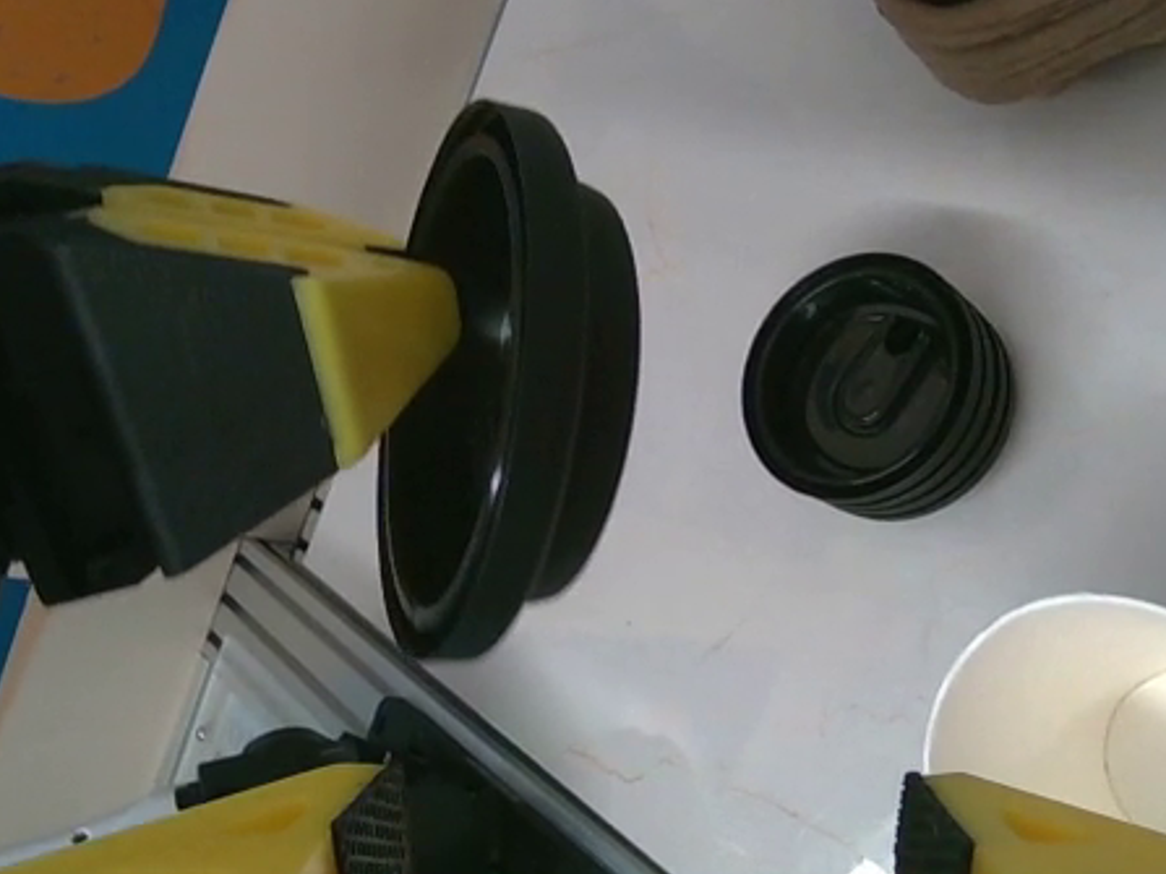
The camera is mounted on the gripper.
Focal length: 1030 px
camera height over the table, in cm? 36.3 cm
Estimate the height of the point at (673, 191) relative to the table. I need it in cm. 0.0 cm
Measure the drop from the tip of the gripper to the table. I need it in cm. 28.7 cm
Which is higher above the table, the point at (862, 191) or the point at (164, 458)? The point at (164, 458)
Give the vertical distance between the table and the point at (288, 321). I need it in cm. 28.3 cm
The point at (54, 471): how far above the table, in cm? 30.2 cm
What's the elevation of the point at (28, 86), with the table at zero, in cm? 21.1 cm
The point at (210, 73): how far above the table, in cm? 12.3 cm
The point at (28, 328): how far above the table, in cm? 31.3 cm
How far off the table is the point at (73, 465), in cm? 30.0 cm
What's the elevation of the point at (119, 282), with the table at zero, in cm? 30.6 cm
